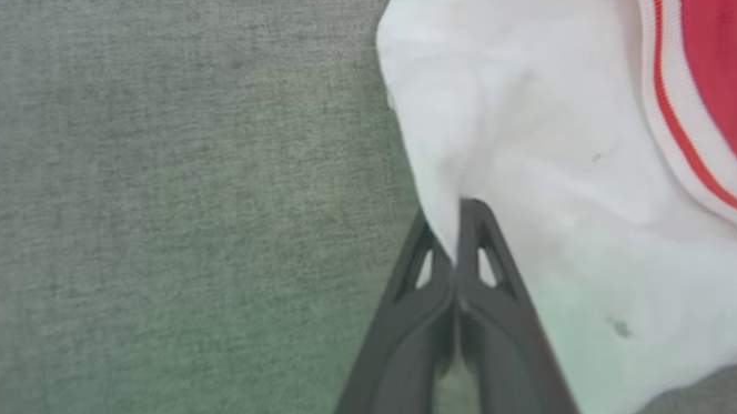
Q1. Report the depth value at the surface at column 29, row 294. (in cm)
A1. 13 cm.

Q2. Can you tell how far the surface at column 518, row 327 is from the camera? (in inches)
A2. 3 in.

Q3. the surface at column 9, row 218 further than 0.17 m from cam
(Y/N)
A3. N.

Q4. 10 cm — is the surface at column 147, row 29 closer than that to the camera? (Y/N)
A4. N.

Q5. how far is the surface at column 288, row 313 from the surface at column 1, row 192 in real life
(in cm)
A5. 7 cm.

